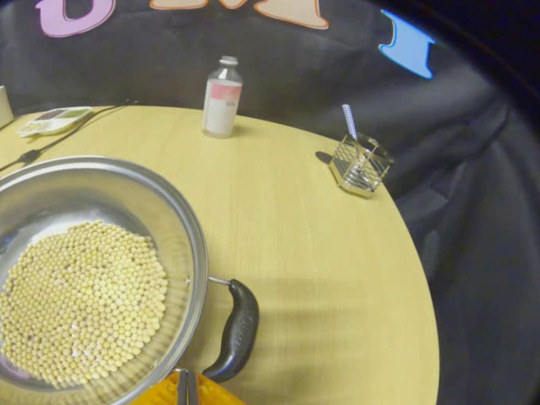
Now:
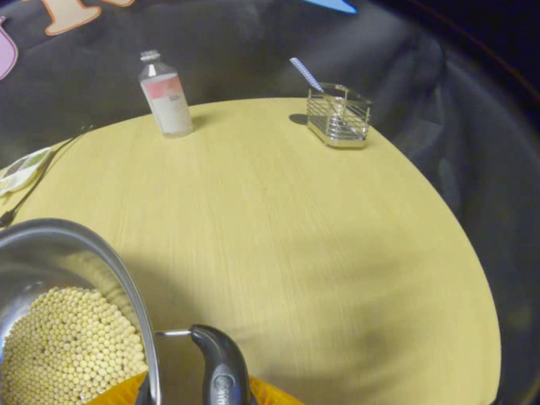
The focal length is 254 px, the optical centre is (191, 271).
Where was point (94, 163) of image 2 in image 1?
[132, 135]
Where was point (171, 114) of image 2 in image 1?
[220, 116]
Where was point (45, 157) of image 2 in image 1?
[84, 115]
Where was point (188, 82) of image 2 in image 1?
[244, 94]
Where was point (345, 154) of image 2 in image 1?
[352, 199]
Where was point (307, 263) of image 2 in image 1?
[298, 273]
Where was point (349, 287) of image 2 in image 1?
[326, 300]
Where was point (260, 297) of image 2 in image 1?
[255, 288]
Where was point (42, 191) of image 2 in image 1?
[73, 142]
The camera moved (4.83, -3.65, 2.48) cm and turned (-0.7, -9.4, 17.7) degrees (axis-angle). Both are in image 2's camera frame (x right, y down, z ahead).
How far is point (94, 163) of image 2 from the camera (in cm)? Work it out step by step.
Same point in image 1: (132, 135)
Lens distortion: too large to triangulate
Depth by eye: about 41.2 cm
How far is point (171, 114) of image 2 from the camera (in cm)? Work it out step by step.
Same point in image 1: (220, 116)
Lens distortion: too large to triangulate
Depth by eye: about 34.8 cm
